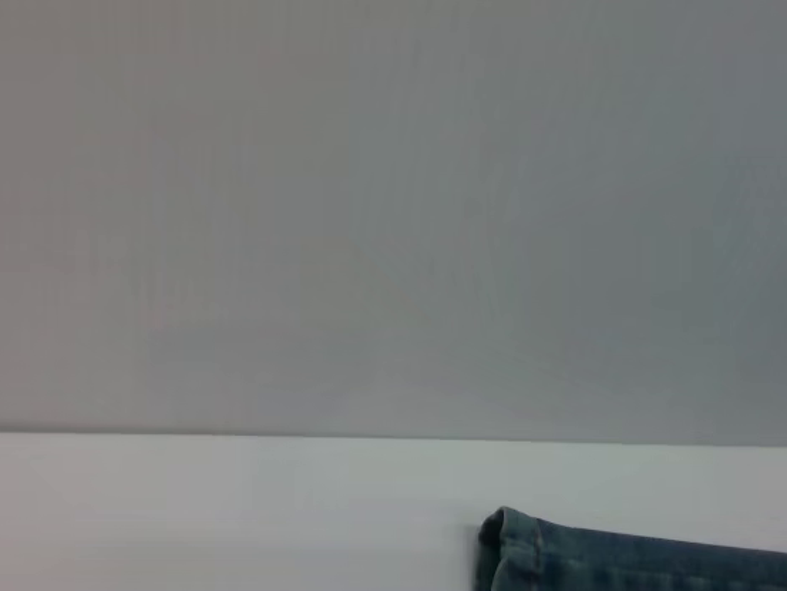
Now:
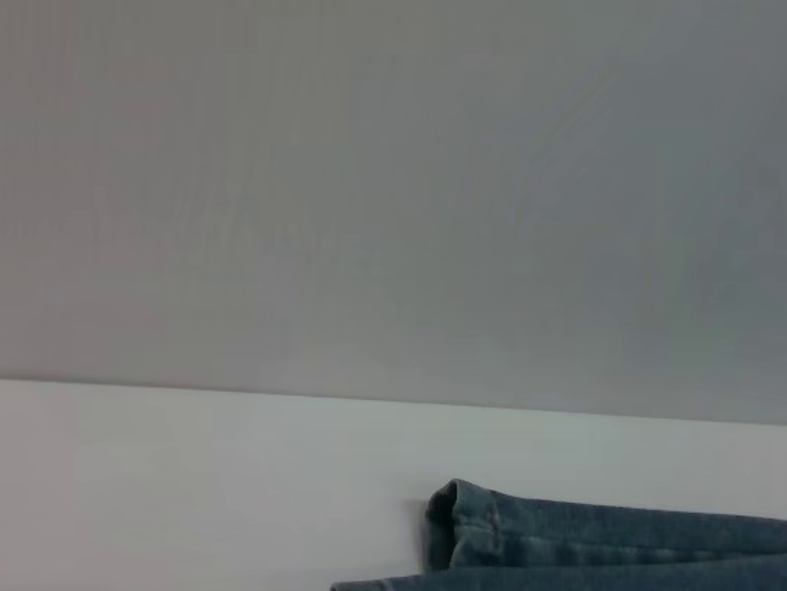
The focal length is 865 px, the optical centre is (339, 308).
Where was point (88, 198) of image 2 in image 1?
[263, 293]
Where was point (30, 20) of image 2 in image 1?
[225, 172]
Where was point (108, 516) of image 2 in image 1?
[286, 543]
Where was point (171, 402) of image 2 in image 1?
[325, 446]
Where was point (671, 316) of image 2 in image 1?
[758, 358]
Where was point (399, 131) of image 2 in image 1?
[508, 227]
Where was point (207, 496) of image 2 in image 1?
[362, 525]
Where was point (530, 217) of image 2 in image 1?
[623, 284]
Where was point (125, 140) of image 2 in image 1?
[292, 249]
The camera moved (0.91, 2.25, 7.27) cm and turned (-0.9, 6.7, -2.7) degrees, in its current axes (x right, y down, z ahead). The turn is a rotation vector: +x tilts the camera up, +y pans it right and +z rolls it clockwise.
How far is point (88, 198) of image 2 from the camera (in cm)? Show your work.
Match in image 1: (263, 293)
Lens distortion: small
With the camera's turn undone = (263, 293) rotated by (0.9, -6.7, 2.7) degrees = (161, 273)
Parallax in y = 273 − 198 = 75 px
Pixels from centre = 273 − 308 = -35 px
Depth = (focal length × move down − pixels from centre × move ahead) / parallax = (865 × 2.25 − (-35) × 7.27) / 75 = (1946.25 − (-254.45)) / 75 = 2200.7 / 75 = 29.3 cm
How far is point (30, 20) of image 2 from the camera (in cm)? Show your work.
Match in image 1: (225, 172)
Lens distortion: small
With the camera's turn undone = (225, 172) rotated by (0.9, -6.7, 2.7) degrees = (127, 147)
Parallax in y = 147 − 20 = 127 px
Pixels from centre = 147 − 308 = -161 px
Depth = (focal length × move down − pixels from centre × move ahead) / parallax = (865 × 2.25 − (-161) × 7.27) / 127 = (1946.25 − (-1170.47)) / 127 = 3116.72 / 127 = 24.5 cm
